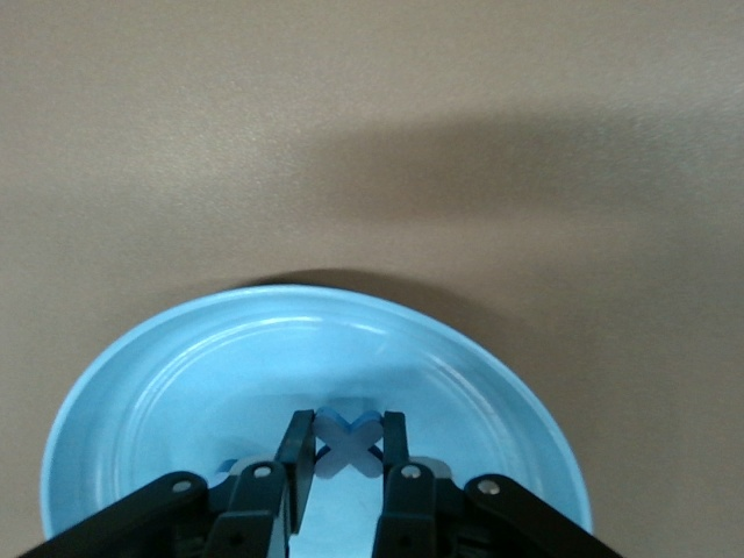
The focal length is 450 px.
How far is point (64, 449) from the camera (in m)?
0.16
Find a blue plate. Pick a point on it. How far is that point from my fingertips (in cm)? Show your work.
Where the fingertips would meet: at (347, 454), depth ≈ 16.4 cm
Blue plate: at (200, 388), depth ≈ 17.1 cm
Ahead = object depth - fingertip depth = 17.1 - 16.4 = 0.7 cm
Right of the fingertips ≈ -5.6 cm
Down from the fingertips ≈ -2.2 cm
Straight-line distance = sqrt(ahead^2 + right^2 + down^2) = sqrt(0.7^2 + (-5.6)^2 + (-2.2)^2) = 6.1 cm
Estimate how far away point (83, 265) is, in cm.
17.0
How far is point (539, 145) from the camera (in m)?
0.15
